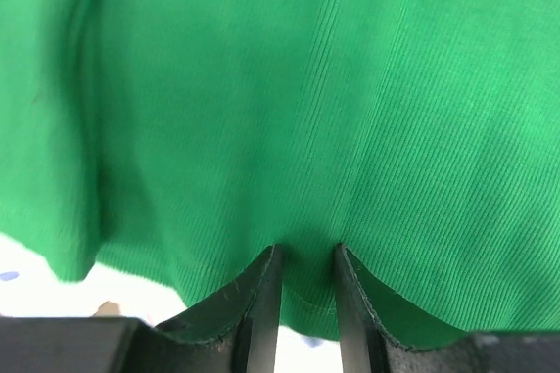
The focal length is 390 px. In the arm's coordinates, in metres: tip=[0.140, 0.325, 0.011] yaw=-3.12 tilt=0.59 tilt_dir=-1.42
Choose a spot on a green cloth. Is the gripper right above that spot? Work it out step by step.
Green cloth: pixel (192, 119)
Where the gripper would land: (306, 255)
Error right in the picture ≈ -0.039 m
Error up in the picture ≈ 0.052 m
Picture right, in the arm's axes = (cos(yaw), sin(yaw)) = (cos(-3.12), sin(-3.12)) = (-1.000, -0.022)
Picture up, in the arm's axes = (-sin(yaw), cos(yaw)) = (0.022, -1.000)
Move = error right · picture right + error up · picture up = -0.039 · (-1.000, -0.022) + 0.052 · (0.022, -1.000) = (0.040, -0.051) m
Goal = tip + move = (0.140, 0.325) + (0.040, -0.051) = (0.180, 0.274) m
Length of the move = √(0.040² + (-0.051)²) = 0.065 m
Lined up (within 0.02 m)? 0.065 ≥ 0.02, so no
